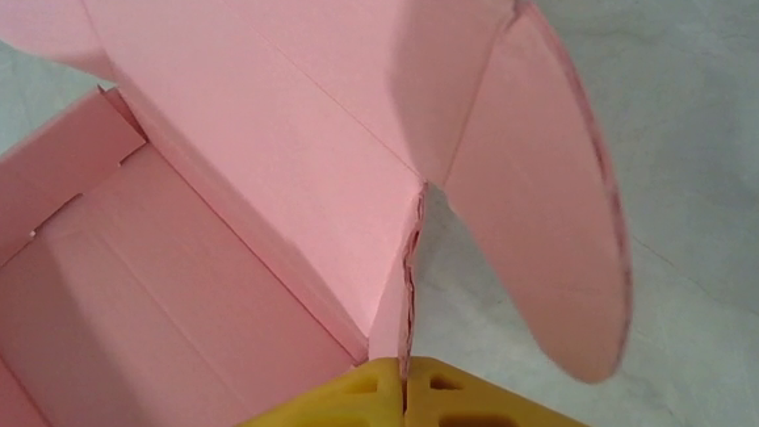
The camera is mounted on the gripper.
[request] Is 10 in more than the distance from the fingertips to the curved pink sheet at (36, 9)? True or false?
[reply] True.
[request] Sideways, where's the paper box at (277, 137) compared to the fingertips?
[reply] 1.2 in left.
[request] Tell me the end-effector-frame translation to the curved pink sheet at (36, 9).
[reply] 4.8 in left / 2.1 in up / 4.4 in forward.
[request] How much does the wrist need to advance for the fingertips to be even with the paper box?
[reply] 1.9 in.
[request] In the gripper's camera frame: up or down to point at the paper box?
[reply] Up.
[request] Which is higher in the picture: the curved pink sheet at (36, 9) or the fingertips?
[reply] The curved pink sheet at (36, 9).
